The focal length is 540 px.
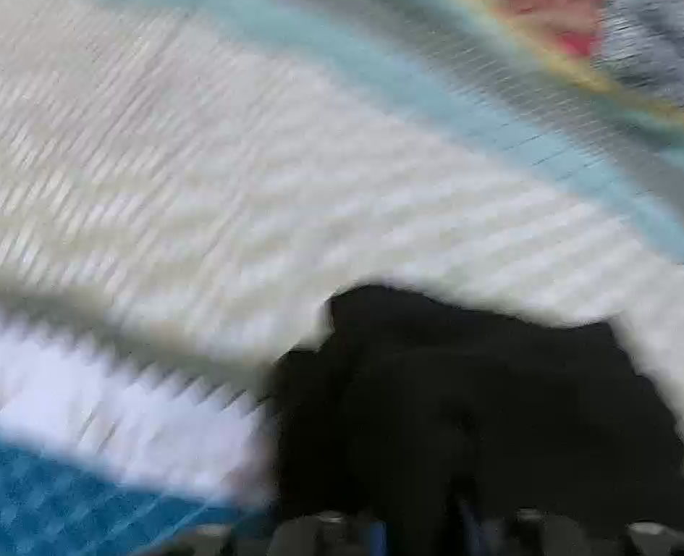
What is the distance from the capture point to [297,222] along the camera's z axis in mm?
284

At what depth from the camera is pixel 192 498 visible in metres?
0.174

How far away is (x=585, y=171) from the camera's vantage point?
1.653 ft

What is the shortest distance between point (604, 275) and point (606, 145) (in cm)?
26.4

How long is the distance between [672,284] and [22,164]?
53.1 cm

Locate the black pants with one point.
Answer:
[473, 390]

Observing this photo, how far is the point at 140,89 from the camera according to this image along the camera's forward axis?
0.292 meters

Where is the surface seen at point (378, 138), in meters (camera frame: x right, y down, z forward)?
(0.023, -0.098, 0.369)

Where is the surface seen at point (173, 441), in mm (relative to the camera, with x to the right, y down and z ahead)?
(-63, 57, 184)

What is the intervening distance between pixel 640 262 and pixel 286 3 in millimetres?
398

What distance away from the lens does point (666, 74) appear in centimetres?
72.2

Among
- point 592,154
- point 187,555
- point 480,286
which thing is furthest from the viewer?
point 592,154

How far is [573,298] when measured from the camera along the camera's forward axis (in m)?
0.361

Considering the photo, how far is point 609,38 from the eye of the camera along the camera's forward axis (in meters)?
0.663

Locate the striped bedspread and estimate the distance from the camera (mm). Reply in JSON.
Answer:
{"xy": [127, 159], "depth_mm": 253}

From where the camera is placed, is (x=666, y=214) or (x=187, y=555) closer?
(x=187, y=555)

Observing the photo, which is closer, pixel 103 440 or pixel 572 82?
pixel 103 440

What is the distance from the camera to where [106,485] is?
162 mm

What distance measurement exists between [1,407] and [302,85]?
0.947 feet
